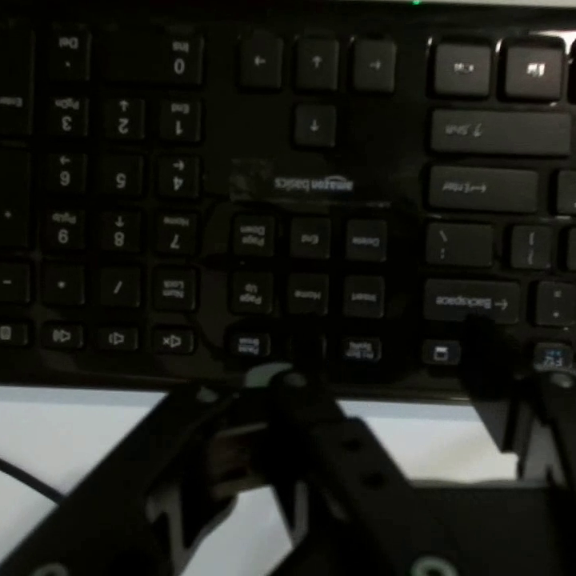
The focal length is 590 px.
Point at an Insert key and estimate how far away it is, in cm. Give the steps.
Location: (364, 297)
Edges: (363, 318), (365, 276)
Apparent span = sqrt((365 - 363)^2 + (318 - 276)^2) = 42 px
True span ≈ 1.4 cm
Distance from the camera = focal length * true span / apparent span = 590 * 1.4 / 42 = 19.7 cm
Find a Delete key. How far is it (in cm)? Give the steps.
Location: (366, 241)
Edges: (365, 261), (366, 220)
Apparent span = sqrt((366 - 365)^2 + (261 - 220)^2) = 41 px
True span ≈ 1.4 cm
Distance from the camera = focal length * true span / apparent span = 590 * 1.4 / 41 = 20.1 cm
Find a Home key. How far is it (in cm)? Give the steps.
Location: (307, 297)
Edges: (287, 293), (328, 294)
Apparent span = sqrt((328 - 287)^2 + (294 - 293)^2) = 41 px
True span ≈ 1.4 cm
Distance from the camera = focal length * true span / apparent span = 590 * 1.4 / 41 = 20.1 cm
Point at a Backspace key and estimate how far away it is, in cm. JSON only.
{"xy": [471, 302], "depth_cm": 19.9}
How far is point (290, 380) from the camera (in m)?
0.125
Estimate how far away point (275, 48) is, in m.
0.195
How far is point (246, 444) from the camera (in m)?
0.117
